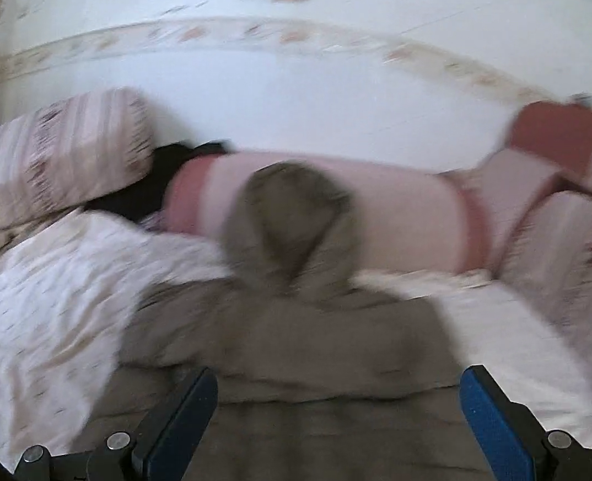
Prompt: Point column 424, row 145 or point column 339, row 12: which one is nearer the camera?
Response: point column 339, row 12

Prompt: Calculate the distance from point column 339, row 12 to point column 356, row 108. Report lengths in cm.
Response: roughly 30.4 centimetres

Prompt: Length of the straight line joining point column 148, row 361 and point column 559, row 96 (cm)?
Response: roughly 140.1 centimetres

Prompt: Find the distance between point column 499, row 21 and point column 424, row 145. Report lengths in cm.
Response: roughly 53.0 centimetres

Prompt: Determine whether point column 356, row 108 is located at a distance greater than 140 centimetres from the camera. Write 1 for yes and 0 for no.
Response: 0

